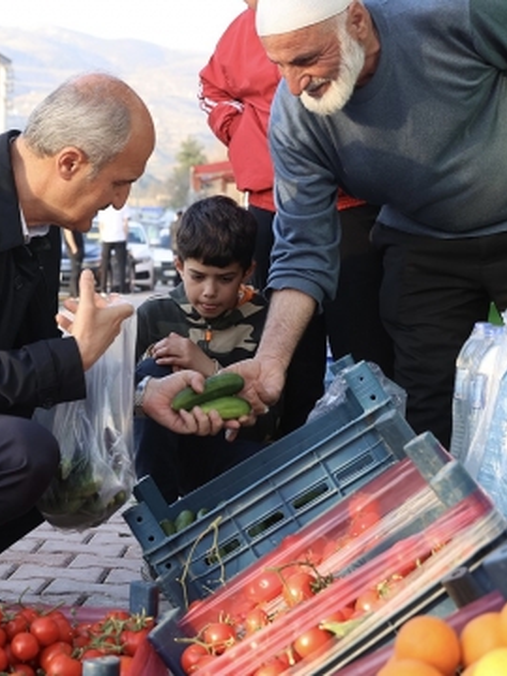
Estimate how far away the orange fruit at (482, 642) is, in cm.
195.4
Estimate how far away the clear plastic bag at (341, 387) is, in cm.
384.1
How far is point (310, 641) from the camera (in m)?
2.40
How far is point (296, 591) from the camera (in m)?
2.70
